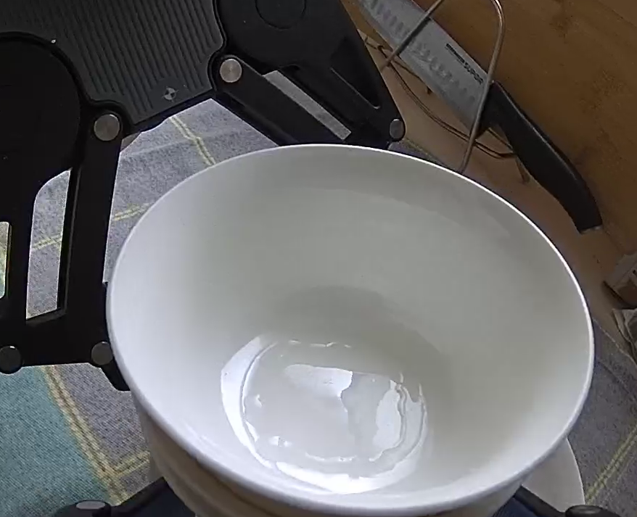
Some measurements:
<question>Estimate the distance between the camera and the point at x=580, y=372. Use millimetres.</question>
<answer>101</answer>
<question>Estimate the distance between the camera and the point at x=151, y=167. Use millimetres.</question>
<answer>352</answer>
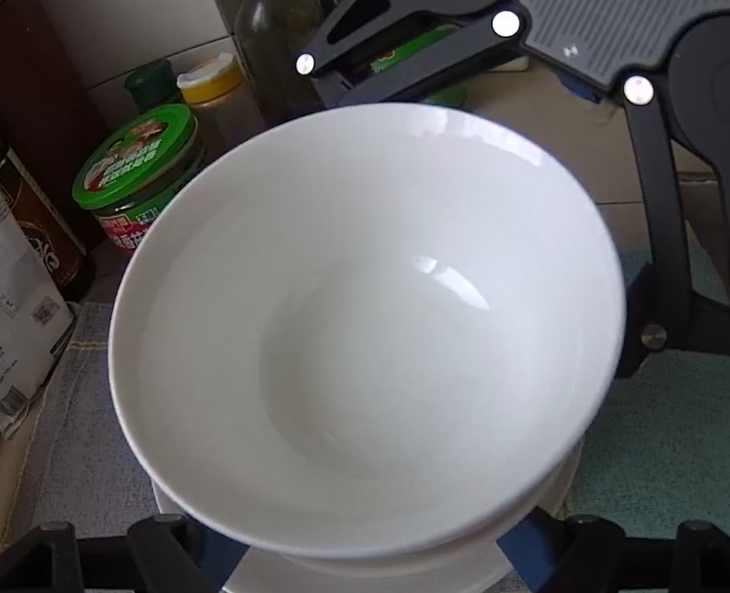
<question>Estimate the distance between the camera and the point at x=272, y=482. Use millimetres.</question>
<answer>109</answer>
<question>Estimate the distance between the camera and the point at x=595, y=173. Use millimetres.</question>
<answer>324</answer>
